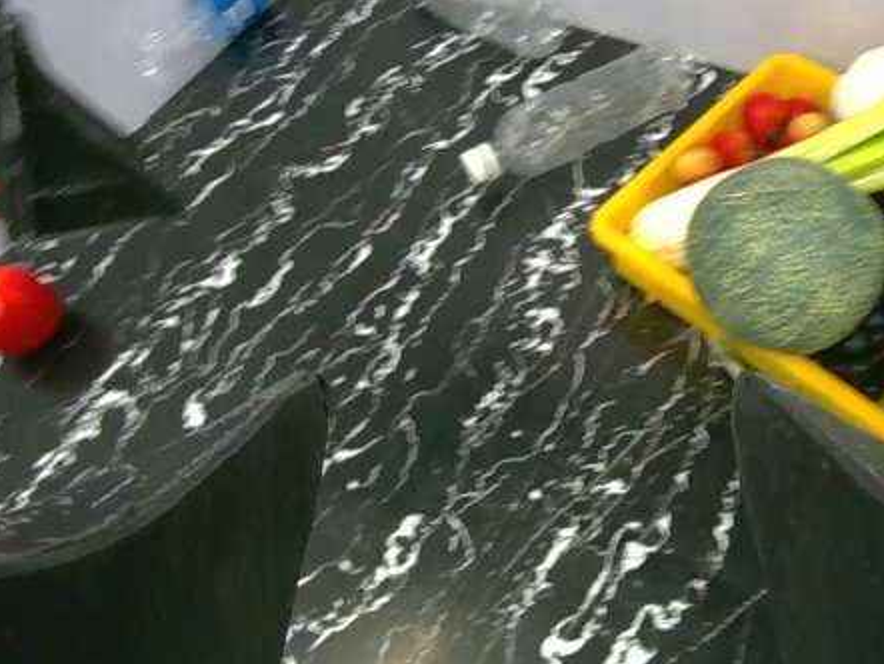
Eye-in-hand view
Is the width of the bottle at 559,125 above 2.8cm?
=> yep
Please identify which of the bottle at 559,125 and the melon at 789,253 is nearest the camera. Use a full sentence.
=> Between the bottle at 559,125 and the melon at 789,253, the one closer to the camera is the melon.
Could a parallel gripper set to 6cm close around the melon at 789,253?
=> nope
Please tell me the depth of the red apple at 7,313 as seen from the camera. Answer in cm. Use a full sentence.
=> The camera sees the red apple at 7,313 at a depth of 64.9cm.
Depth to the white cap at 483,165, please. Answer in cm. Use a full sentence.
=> The z-distance from the camera to the white cap at 483,165 is 67.4cm.
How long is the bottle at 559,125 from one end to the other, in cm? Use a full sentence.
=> In the real world, the longest dimension of the bottle at 559,125 is about 23.4cm.
